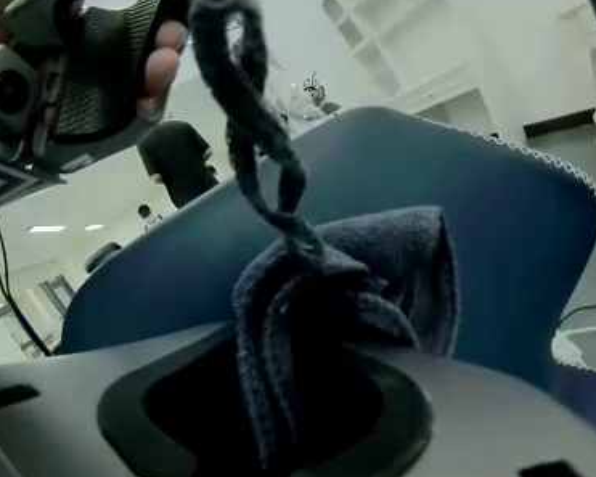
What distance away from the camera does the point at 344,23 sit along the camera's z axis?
1.74m

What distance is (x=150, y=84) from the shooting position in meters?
0.08

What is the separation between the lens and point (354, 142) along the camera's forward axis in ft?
0.50

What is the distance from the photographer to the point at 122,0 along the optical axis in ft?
6.79

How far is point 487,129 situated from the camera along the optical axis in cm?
167.4

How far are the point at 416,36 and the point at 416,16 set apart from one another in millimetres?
158

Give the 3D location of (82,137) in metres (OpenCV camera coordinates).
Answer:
(-0.097, -0.043, 0.079)

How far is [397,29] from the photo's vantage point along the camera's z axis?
59.64 inches

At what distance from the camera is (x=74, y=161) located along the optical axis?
89mm

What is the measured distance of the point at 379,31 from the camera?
5.257 feet

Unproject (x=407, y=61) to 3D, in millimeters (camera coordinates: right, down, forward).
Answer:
(984, -1484, 1690)

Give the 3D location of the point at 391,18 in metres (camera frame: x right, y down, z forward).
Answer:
(0.805, -1.734, 1.440)

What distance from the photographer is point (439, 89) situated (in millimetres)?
1261
